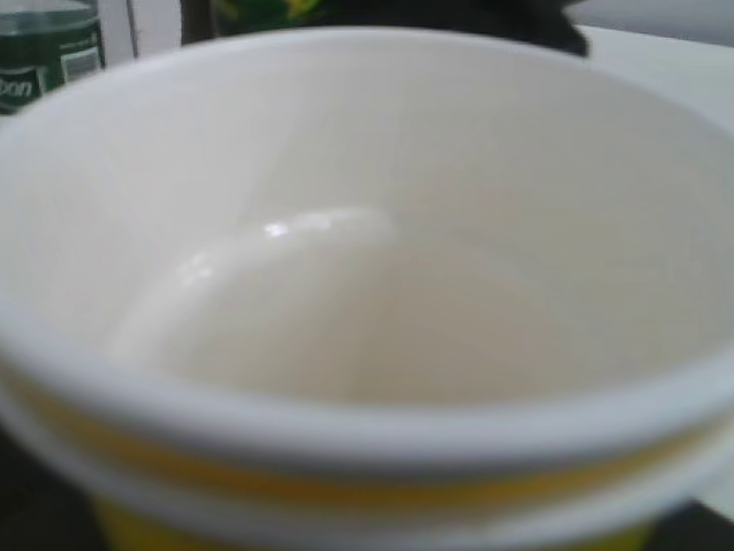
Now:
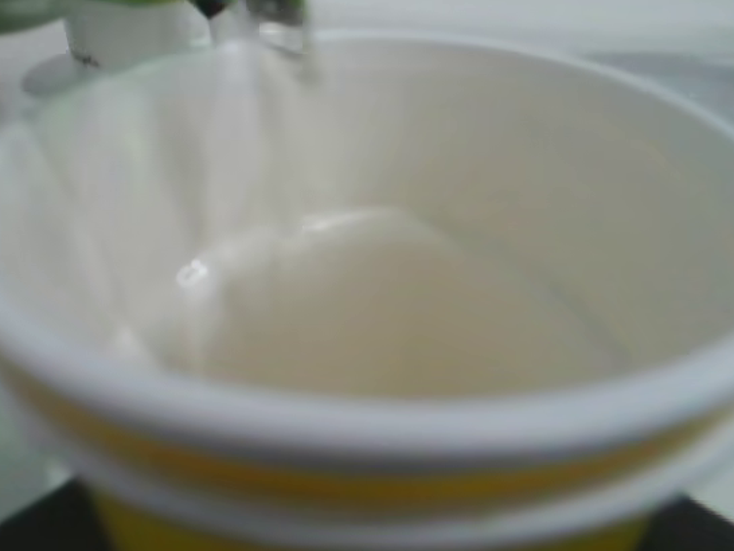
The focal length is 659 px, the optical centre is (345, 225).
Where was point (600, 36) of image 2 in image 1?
out of view
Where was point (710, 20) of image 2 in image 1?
out of view
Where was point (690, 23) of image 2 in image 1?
out of view
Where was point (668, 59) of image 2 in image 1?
out of view
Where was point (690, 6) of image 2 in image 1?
out of view
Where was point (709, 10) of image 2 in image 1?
out of view
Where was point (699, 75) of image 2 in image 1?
out of view
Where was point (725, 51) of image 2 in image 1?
out of view
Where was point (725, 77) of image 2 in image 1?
out of view
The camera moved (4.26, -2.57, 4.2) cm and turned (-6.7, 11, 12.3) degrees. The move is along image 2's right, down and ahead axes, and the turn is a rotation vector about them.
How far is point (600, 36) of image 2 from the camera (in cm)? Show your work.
In image 1: out of view, so can't triangulate
Depth: about 38.0 cm
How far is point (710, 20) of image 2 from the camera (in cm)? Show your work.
In image 1: out of view, so can't triangulate
Depth: about 39.4 cm
